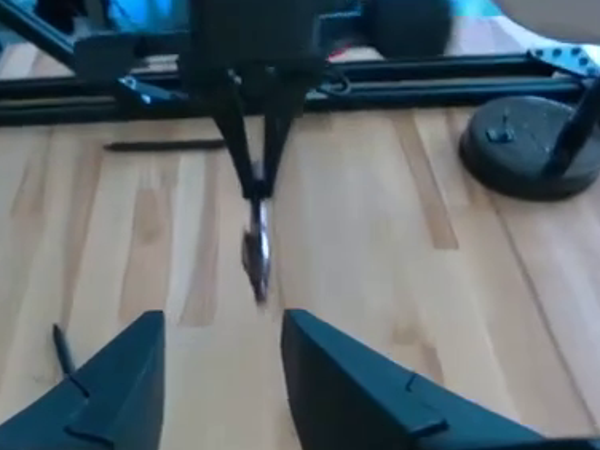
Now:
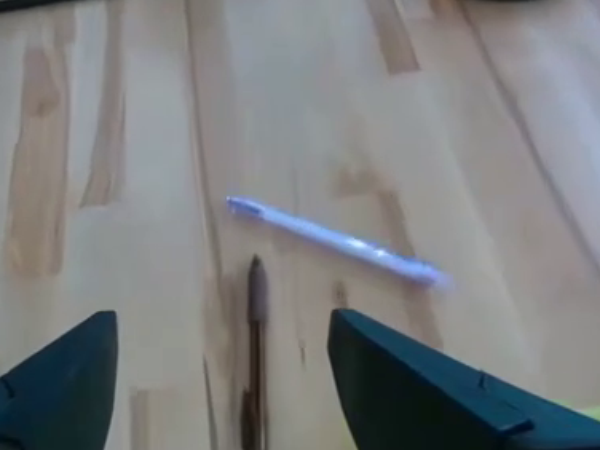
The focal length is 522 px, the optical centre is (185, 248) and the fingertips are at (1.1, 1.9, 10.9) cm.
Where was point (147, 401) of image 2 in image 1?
out of view
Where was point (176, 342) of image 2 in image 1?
out of view
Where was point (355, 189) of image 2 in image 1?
[403, 339]
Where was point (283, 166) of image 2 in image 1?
[346, 313]
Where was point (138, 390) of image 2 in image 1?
out of view
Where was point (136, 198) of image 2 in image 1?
[224, 324]
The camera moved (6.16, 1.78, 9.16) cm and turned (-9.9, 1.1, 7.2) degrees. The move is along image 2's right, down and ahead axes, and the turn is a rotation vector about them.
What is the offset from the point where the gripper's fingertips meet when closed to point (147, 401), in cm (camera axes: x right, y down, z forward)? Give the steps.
Match in image 1: out of view, so can't triangulate
Depth by eye ≈ 29.2 cm
Right of the camera = (x - centre x) × depth / focal length = (147 - 185) × 29.2 / 522 = -2.1 cm
Down from the camera = (y - centre y) × depth / focal length = (401 - 248) × 29.2 / 522 = 8.6 cm
From the fingertips = (right, down, depth) - fingertips = (-2.1, 8.6, 29.2) - (1.1, 1.9, 10.9) = (-3.2, 6.7, 18.3) cm
Would closing now pinch that exact spot? no
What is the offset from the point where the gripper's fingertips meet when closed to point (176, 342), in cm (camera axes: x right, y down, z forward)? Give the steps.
Match in image 1: out of view, so can't triangulate
Depth by eye ≈ 30.6 cm
Right of the camera = (x - centre x) × depth / focal length = (176 - 185) × 30.6 / 522 = -0.5 cm
Down from the camera = (y - centre y) × depth / focal length = (342 - 248) × 30.6 / 522 = 5.5 cm
From the fingertips = (right, down, depth) - fingertips = (-0.5, 5.5, 30.6) - (1.1, 1.9, 10.9) = (-1.6, 3.6, 19.7) cm
Would closing now pinch that exact spot? no
